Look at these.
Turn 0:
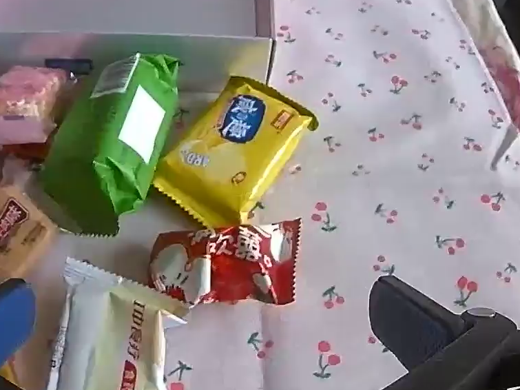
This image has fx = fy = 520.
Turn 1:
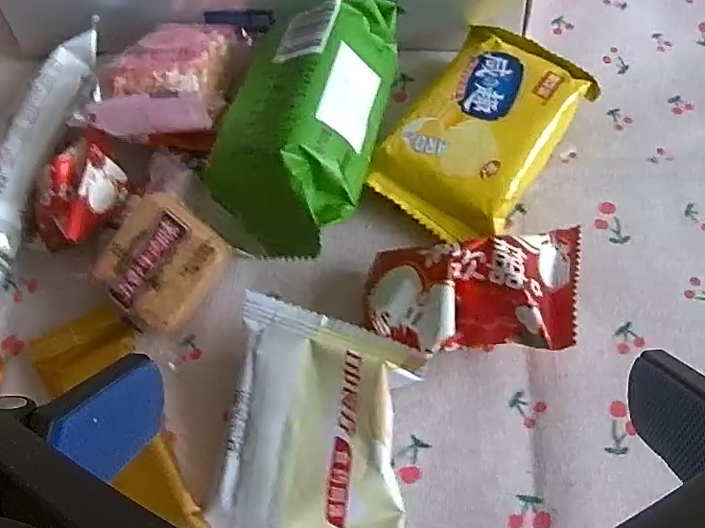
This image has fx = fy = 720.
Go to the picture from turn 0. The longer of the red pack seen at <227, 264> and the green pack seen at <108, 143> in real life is the green pack.
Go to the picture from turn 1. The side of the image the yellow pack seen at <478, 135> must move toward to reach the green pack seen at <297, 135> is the left.
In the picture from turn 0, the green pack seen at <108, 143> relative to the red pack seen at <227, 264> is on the left.
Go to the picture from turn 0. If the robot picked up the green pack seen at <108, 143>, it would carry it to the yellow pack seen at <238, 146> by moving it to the right in the frame.
